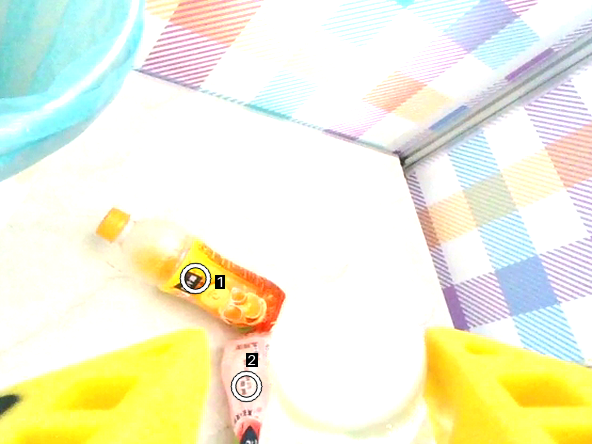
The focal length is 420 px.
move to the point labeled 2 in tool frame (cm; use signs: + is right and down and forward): -6.2, 26.7, 20.6
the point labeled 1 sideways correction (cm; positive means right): -11.3
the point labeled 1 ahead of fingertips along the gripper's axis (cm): 26.2
